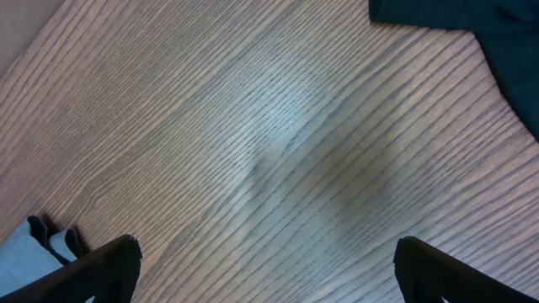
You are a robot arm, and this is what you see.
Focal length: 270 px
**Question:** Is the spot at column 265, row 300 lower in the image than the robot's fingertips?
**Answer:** yes

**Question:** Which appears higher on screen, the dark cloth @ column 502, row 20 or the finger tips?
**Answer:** the dark cloth @ column 502, row 20

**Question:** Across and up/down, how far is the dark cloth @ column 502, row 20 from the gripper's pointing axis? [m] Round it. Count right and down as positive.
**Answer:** [0.18, -0.08]

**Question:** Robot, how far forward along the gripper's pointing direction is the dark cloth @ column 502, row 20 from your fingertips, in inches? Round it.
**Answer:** 6

